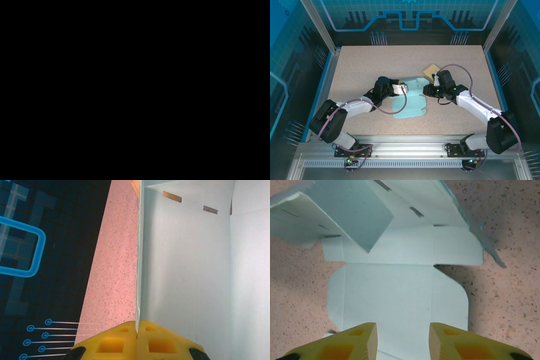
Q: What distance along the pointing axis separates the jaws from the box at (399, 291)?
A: 4.8 inches.
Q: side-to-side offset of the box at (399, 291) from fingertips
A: 0.1 inches left.
